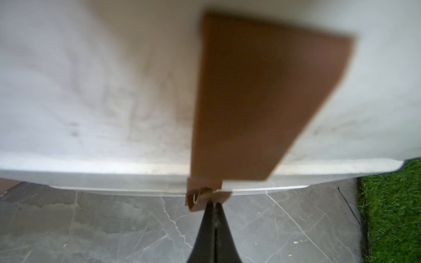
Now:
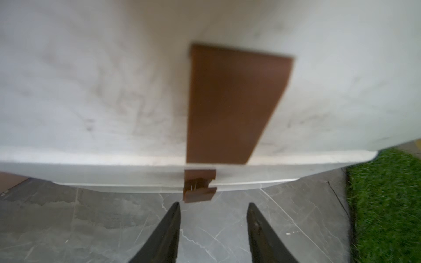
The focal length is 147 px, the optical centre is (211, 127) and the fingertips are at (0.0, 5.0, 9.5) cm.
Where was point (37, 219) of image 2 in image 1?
[36, 221]
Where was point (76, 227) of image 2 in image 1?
[74, 230]
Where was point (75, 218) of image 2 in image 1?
[74, 221]
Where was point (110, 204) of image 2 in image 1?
[110, 207]
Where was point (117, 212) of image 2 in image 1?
[117, 216]
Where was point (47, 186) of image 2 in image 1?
[46, 188]
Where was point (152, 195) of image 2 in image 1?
[153, 199]
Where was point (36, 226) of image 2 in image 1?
[34, 228]
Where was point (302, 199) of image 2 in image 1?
[310, 205]
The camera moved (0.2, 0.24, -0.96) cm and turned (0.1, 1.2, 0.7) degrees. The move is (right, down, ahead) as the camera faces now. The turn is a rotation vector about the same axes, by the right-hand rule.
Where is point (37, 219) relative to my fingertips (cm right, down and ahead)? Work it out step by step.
Match in image 1: (36, 221)
Lens distortion: small
Corrected for the turn = (36, 221) rotated by (-0.1, -1.2, -0.7) degrees = (29, 226)
Disparity in x = 29 − 37 = -8 px, too small to triangulate
Depth ≈ 17.3 cm
Right of the camera ≈ -20.5 cm
Down from the camera ≈ 10.1 cm
From the fingertips = (right, down, depth) − fingertips = (-20.5, 10.1, 17.3) − (0.0, 5.0, 9.5) = (-20.5, 5.1, 7.8) cm
Between the fingers? no
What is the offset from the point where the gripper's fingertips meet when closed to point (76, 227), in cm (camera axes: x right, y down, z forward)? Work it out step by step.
Match in image 1: (74, 230)
Lens distortion: small
Corrected for the turn = (74, 230) rotated by (-0.1, -1.2, -0.7) degrees = (69, 234)
Disparity in x = 69 − 76 = -7 px, too small to triangulate
Depth ≈ 17.6 cm
Right of the camera ≈ -16.3 cm
Down from the camera ≈ 11.2 cm
From the fingertips = (right, down, depth) − fingertips = (-16.3, 11.2, 17.6) − (0.0, 5.0, 9.5) = (-16.3, 6.2, 8.1) cm
Between the fingers? no
